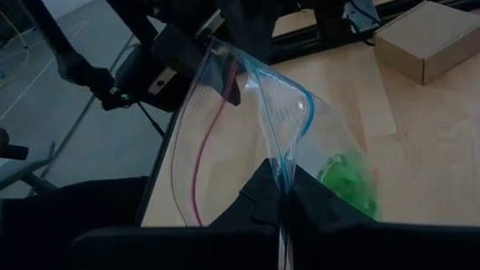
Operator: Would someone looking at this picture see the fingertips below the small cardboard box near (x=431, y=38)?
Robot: Yes
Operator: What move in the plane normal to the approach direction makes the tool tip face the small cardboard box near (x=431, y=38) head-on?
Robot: Right by 9.9 inches, up by 1.4 inches
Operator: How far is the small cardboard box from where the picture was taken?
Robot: 15.3 inches
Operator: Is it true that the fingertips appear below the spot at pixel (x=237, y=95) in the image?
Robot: Yes
